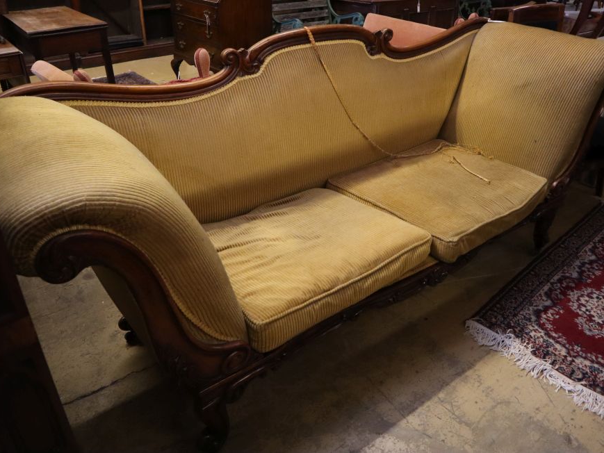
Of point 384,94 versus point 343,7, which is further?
point 343,7

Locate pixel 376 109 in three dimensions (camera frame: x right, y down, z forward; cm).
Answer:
(28, -44, 185)

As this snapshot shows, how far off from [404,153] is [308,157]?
1.66ft

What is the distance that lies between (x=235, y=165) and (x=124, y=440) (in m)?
0.83

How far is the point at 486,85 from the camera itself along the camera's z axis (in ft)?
6.65

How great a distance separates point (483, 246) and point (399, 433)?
27.3 inches

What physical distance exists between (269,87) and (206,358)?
0.87 m

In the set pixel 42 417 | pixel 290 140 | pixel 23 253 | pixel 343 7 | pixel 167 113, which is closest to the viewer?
pixel 23 253

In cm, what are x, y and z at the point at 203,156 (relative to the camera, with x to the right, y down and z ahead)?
(-29, -20, 144)

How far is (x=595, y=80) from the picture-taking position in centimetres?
178

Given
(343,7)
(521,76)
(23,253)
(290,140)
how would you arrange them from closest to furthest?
(23,253), (290,140), (521,76), (343,7)

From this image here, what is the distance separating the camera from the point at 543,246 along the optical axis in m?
2.14

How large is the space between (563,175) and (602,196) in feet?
2.80

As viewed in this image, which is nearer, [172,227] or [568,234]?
[172,227]

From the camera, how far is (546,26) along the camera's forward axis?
2.75 m

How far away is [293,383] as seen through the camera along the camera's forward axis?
1482 millimetres

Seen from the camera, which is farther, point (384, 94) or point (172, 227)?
point (384, 94)

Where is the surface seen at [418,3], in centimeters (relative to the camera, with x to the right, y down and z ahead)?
(94, -179, 399)

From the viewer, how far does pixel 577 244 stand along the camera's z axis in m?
2.16

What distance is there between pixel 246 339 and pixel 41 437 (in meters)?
0.47

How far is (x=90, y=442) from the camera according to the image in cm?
130

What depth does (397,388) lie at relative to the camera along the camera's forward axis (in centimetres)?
147

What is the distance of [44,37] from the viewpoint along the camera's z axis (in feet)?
9.67
